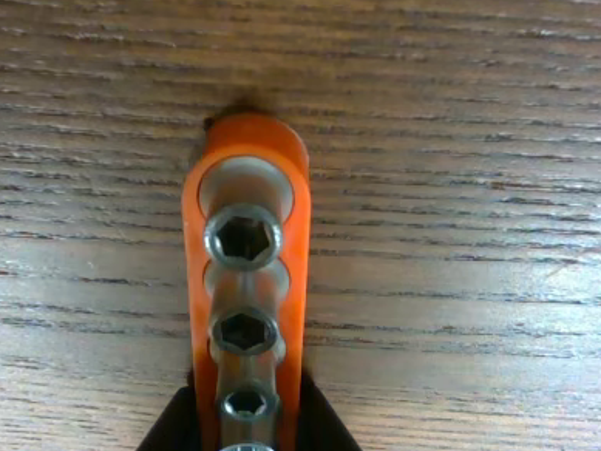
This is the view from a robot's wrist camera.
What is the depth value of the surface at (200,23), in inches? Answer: 2.4 inches
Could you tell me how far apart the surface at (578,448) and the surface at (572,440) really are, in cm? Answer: 0.3 centimeters
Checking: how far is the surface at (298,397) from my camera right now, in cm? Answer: 7.9 centimeters
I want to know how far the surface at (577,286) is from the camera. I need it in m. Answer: 0.084 meters
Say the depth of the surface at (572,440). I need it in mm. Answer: 104 millimeters
